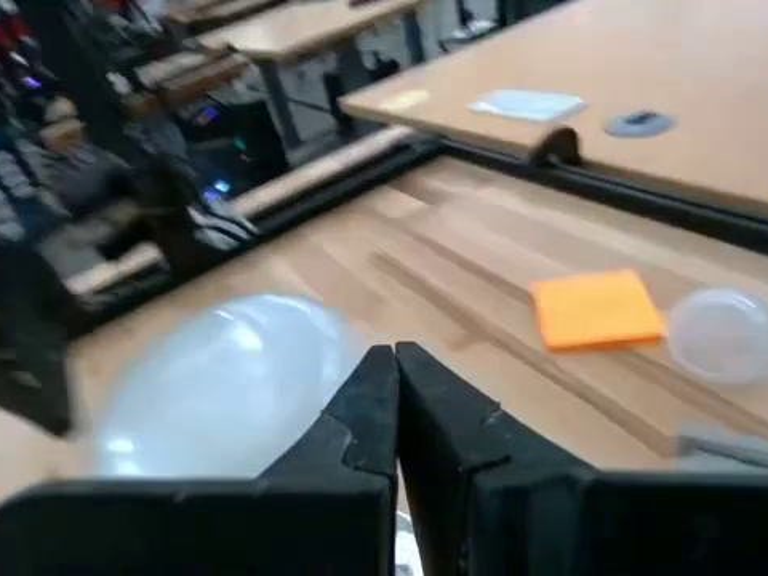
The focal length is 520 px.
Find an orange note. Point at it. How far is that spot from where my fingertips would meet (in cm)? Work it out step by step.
Where the fingertips would meet: at (398, 375), depth ≈ 10.9 cm
Orange note: at (596, 309), depth ≈ 37.7 cm
Ahead = object depth - fingertip depth = 37.7 - 10.9 = 26.8 cm
Right of the fingertips ≈ 16.9 cm
Down from the fingertips ≈ -0.2 cm
Straight-line distance = √(ahead² + right² + down²) = √(26.8² + 16.9² + (-0.2)²) = 31.7 cm
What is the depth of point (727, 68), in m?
0.691
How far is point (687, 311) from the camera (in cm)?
31.2
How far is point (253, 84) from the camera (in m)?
3.094
